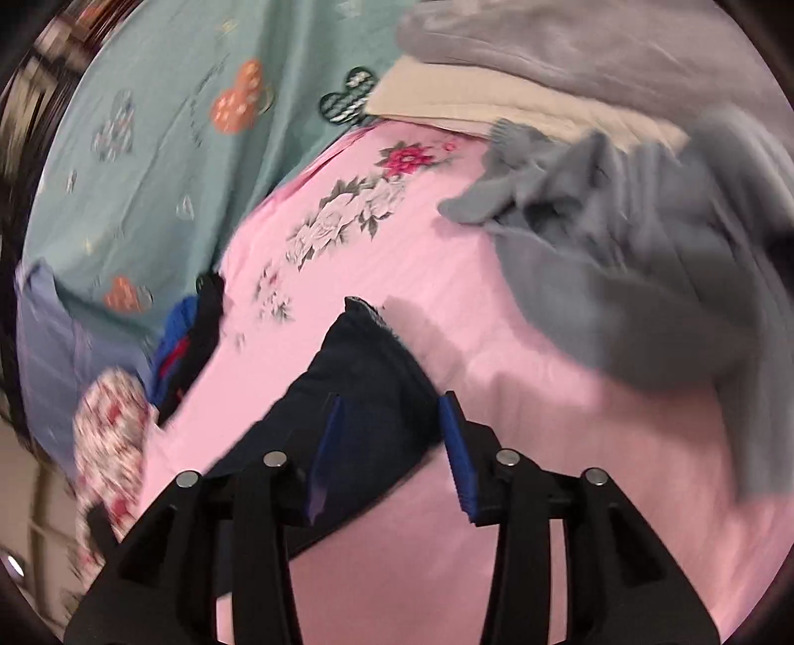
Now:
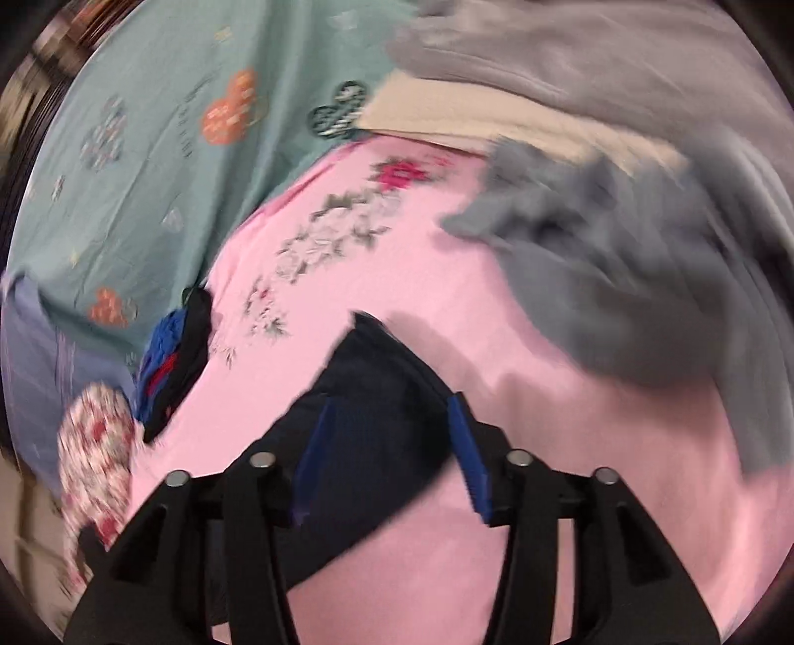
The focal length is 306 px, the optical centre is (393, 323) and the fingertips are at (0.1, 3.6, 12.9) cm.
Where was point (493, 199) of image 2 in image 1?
[493, 184]
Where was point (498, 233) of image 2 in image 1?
[497, 219]
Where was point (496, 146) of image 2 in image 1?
[498, 129]
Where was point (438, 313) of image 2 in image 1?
[433, 300]
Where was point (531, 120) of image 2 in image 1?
[532, 102]
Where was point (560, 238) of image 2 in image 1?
[557, 225]
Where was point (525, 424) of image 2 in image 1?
[512, 419]
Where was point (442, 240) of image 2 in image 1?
[442, 226]
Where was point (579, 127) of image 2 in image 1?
[581, 109]
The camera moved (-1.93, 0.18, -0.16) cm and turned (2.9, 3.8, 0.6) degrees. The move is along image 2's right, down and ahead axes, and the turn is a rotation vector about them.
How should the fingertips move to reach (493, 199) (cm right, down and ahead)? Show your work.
Same point in image 1: (493, 184)
Lens distortion: large, but it has little effect on this depth
Without the rotation = (493, 184) rotated by (-2.9, -3.8, -0.6) degrees = (468, 204)
Shift in x = 468 - 493 = -25 px
Pixels from centre = 468 - 393 = 75 px
Depth = (focal length * move right - pixels from centre * move ahead) / shift = (306 * (-1.93) - 75 * (-0.16)) / (-25) = (-590.58 - (-12)) / (-25) = -578.58 / (-25) = 23.1 cm
Right of the camera ~ 8.4 cm
Down from the camera ~ -10.5 cm
From the fingertips = (right, down, depth) - fingertips = (8.4, -10.5, 23.1) - (0.1, 3.6, 12.9) = (8.3, -14.1, 10.2) cm
Between the fingers? no
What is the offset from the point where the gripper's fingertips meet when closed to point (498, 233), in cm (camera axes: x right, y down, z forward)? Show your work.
Same point in image 1: (497, 219)
Lens distortion: small
Without the rotation = (497, 219) rotated by (-2.9, -3.8, -0.6) degrees = (472, 237)
Shift in x = 472 - 498 = -26 px
Pixels from centre = 472 - 393 = 79 px
Depth = (focal length * move right - pixels from centre * move ahead) / shift = (306 * (-1.93) - 79 * (-0.16)) / (-26) = (-590.58 - (-12.64)) / (-26) = -577.94 / (-26) = 22.2 cm
Right of the camera ~ 8.3 cm
Down from the camera ~ -7.0 cm
From the fingertips = (right, down, depth) - fingertips = (8.3, -7.0, 22.2) - (0.1, 3.6, 12.9) = (8.2, -10.6, 9.3) cm
Between the fingers? no
